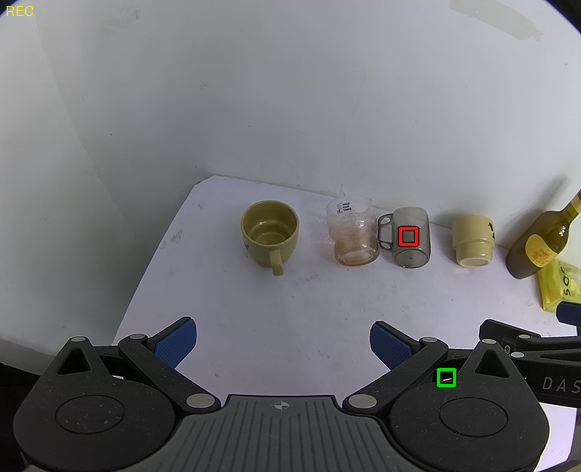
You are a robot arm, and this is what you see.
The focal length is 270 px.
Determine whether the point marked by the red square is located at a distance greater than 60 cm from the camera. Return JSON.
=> {"result": false}
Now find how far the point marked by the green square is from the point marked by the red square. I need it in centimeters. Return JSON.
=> {"result_cm": 39.4}
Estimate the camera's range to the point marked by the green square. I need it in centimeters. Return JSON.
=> {"result_cm": 8.3}
